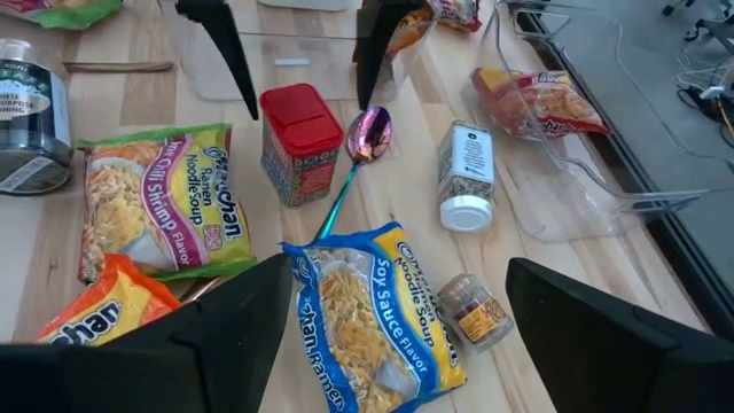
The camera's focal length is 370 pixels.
### If this photo were rotated a quarter turn counterclockwise, would the iridescent spoon seen at (371,130) end up below or above the orange packet seen at (126,299)?
A. below
B. above
B.

### If the gripper visits the small brown-capped jar seen at (479,321) and then comes home, is the outward part of the trip rightward as seen from the wrist camera?
A. yes
B. no
A.

### Moving straight from the camera at a steady speed, which of the orange packet seen at (126,299) or the iridescent spoon seen at (371,130) would be reached sooner?
A. the orange packet
B. the iridescent spoon
A.

### Which way, right or left, would the orange packet seen at (126,299) travel in the picture if someone kicked it straight at the small brown-capped jar seen at (479,321)?
A. left
B. right
B.

